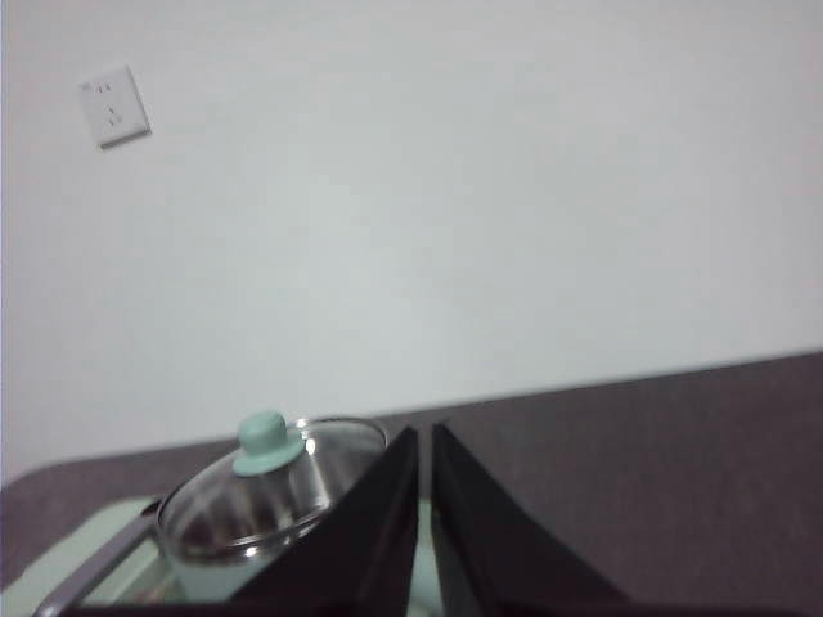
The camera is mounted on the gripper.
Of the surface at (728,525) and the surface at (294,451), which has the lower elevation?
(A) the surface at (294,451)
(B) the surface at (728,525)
(B)
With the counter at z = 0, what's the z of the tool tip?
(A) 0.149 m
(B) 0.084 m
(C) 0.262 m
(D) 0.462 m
(C)
